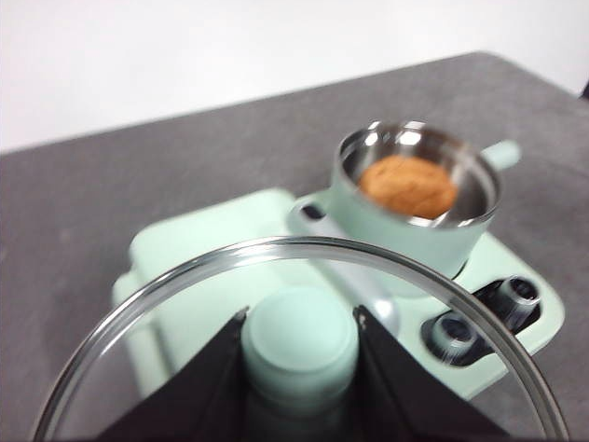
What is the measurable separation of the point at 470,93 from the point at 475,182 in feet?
1.59

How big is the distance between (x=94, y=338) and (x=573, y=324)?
0.49m

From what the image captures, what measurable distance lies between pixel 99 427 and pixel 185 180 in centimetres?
32.6

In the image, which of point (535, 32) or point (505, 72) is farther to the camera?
point (535, 32)

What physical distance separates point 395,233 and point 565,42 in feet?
3.84

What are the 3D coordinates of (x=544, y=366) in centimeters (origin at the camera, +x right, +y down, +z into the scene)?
(24.9, 14.4, 41.9)

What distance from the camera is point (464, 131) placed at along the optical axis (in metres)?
0.74

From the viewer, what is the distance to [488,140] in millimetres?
721

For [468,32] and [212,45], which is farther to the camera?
[468,32]

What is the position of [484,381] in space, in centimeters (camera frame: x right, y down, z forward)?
(15.4, 13.1, 34.3)

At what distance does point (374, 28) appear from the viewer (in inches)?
31.37

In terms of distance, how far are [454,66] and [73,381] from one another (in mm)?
973

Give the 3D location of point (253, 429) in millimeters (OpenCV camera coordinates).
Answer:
(-10, 50, 101)

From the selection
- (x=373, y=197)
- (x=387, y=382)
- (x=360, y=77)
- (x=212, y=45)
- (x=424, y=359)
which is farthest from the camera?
(x=360, y=77)

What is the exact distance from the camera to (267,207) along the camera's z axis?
42.8 cm

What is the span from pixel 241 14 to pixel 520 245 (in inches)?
20.31

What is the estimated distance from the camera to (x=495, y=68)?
0.94 meters

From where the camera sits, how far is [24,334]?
15.82 inches

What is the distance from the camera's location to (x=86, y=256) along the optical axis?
475 mm

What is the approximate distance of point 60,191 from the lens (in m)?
0.55

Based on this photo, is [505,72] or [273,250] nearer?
[273,250]

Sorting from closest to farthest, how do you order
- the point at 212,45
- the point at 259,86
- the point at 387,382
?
the point at 387,382
the point at 212,45
the point at 259,86

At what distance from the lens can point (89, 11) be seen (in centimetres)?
54.2
